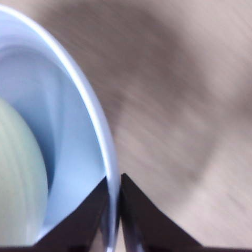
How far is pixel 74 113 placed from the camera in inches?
5.64

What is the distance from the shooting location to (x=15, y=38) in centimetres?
14.5

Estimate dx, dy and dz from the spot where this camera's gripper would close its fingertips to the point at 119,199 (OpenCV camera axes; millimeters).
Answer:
(2, 4, -17)

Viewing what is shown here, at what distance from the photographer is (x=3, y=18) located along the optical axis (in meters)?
0.14

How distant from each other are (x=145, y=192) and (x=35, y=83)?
0.11 metres

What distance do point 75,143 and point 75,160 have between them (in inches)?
0.45

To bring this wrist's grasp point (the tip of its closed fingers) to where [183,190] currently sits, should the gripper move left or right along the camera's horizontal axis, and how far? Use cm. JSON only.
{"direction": "right", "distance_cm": 4.4}

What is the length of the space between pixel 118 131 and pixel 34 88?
0.224 ft

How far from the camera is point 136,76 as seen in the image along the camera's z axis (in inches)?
6.82

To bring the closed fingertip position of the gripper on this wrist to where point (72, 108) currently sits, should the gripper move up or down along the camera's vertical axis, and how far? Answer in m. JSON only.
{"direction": "up", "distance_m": 0.040}

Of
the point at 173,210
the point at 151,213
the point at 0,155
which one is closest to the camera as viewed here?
the point at 151,213

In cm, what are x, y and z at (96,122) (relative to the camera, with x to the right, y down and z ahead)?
(-1.2, -0.2, 9.8)

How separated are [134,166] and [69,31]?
0.12 metres

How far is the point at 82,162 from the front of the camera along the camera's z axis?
0.487 feet

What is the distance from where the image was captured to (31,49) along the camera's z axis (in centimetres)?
14.6

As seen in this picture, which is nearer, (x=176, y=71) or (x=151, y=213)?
(x=151, y=213)

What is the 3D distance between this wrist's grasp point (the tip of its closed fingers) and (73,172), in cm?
4.3

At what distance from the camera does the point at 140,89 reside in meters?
0.17

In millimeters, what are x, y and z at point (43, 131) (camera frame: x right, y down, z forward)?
(-57, 4, 162)

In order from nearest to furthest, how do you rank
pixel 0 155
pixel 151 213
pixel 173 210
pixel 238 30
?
pixel 151 213, pixel 0 155, pixel 238 30, pixel 173 210

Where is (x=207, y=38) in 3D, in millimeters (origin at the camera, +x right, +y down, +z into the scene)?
(50, -54, 150)

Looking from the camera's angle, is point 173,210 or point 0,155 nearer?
point 0,155

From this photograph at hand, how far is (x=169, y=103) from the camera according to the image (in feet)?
0.54

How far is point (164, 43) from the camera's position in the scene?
0.530 feet

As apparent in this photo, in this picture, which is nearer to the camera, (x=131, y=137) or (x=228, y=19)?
(x=228, y=19)

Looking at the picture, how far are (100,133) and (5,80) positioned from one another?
0.11 meters

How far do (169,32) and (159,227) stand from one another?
0.13 meters
